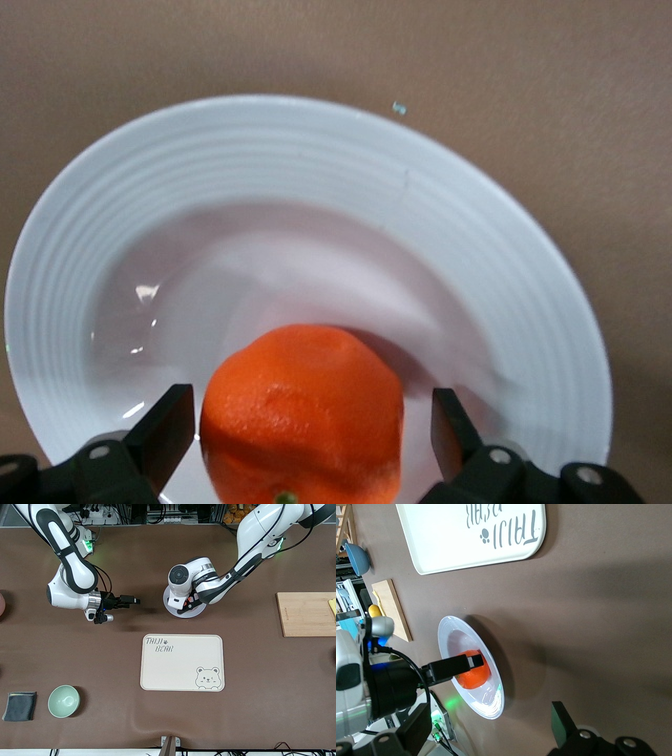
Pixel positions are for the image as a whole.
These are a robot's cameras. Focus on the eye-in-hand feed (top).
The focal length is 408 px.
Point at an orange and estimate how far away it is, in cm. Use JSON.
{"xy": [304, 411], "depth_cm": 11.5}
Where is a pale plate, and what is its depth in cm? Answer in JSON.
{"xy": [314, 137], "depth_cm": 11.3}
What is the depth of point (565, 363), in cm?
12.6
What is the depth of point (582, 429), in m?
0.13
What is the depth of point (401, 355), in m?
0.16
